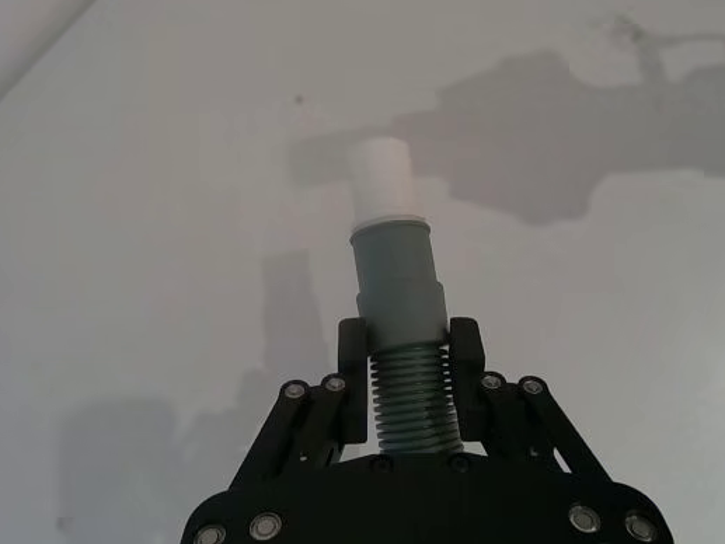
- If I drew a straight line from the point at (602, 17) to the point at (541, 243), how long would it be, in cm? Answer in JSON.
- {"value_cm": 12.8}
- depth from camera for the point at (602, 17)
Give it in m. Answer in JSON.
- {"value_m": 0.283}
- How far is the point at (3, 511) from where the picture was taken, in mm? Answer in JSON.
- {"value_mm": 285}
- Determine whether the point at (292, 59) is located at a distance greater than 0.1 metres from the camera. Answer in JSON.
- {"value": true}
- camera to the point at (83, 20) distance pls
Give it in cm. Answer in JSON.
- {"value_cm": 34.8}
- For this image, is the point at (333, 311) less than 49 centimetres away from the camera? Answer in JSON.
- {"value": true}
